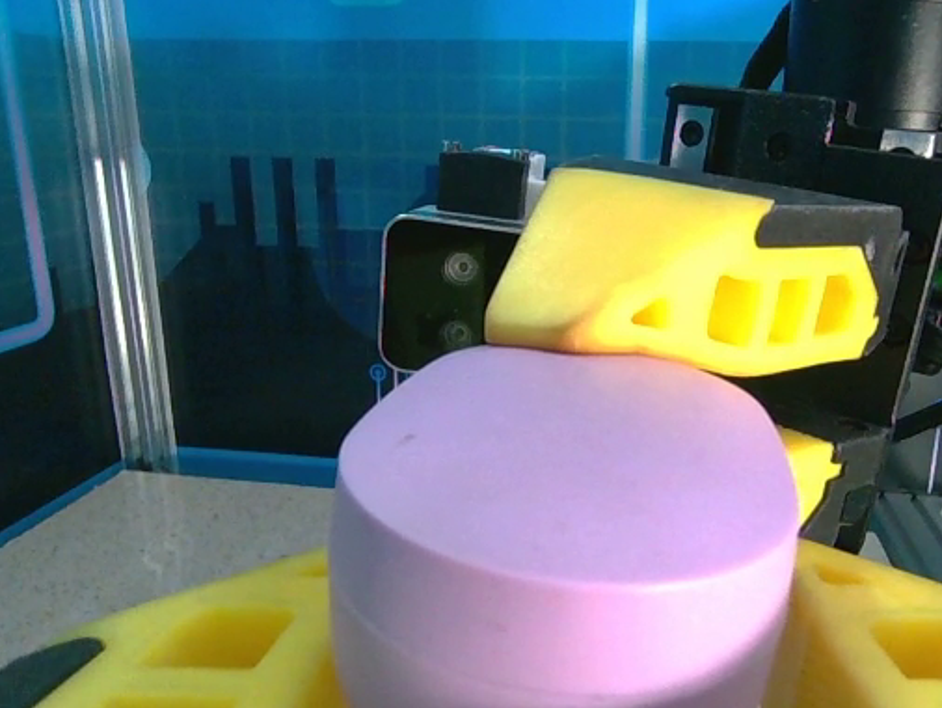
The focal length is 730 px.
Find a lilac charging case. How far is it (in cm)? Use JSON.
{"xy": [563, 541], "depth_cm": 5.0}
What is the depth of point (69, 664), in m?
0.060
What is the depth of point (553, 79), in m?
0.638
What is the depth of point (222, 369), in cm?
74.7
